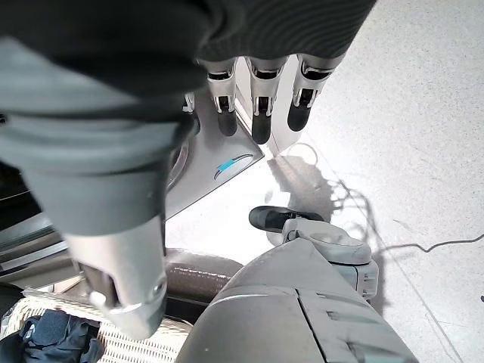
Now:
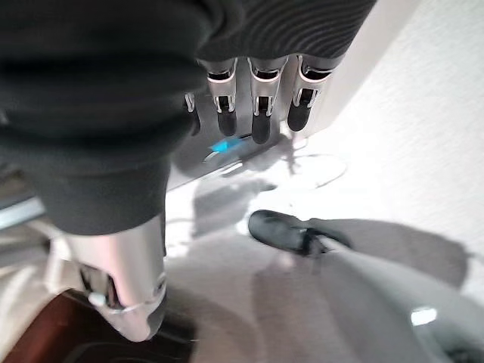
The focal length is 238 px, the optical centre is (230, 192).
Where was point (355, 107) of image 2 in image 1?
[315, 121]
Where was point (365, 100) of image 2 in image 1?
[321, 115]
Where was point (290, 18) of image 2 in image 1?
on the gripper
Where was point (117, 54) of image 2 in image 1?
on the gripper
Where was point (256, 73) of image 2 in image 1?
on the gripper
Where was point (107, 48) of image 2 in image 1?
on the gripper
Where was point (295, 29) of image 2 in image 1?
on the gripper
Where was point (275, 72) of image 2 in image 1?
on the gripper
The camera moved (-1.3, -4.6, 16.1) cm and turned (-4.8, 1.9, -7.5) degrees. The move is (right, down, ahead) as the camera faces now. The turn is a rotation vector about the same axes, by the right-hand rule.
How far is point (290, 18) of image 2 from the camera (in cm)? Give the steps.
In image 1: it moves with the camera, so can't triangulate
Estimated depth ≈ 6.8 cm
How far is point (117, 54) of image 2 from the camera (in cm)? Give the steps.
In image 1: it moves with the camera, so can't triangulate
Estimated depth ≈ 4.7 cm
